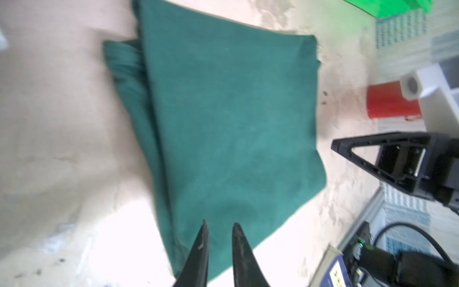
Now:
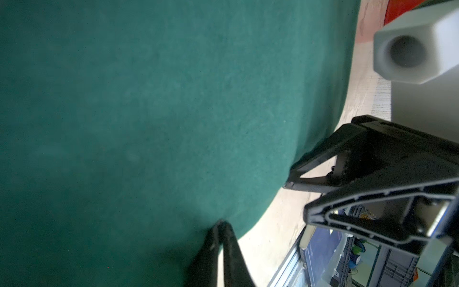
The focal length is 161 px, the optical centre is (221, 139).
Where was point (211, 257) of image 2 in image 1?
on the gripper
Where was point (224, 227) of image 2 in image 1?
on the gripper
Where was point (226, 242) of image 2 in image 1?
on the gripper
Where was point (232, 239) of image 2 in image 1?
on the gripper
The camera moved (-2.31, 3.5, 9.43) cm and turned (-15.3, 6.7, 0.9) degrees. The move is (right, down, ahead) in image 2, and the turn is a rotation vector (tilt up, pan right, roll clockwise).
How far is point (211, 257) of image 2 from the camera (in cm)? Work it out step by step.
Same point in image 1: it moves with the camera, so can't triangulate
Depth ≈ 6.8 cm
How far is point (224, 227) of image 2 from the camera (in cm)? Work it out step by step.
Same point in image 1: it moves with the camera, so can't triangulate
Depth ≈ 8.9 cm
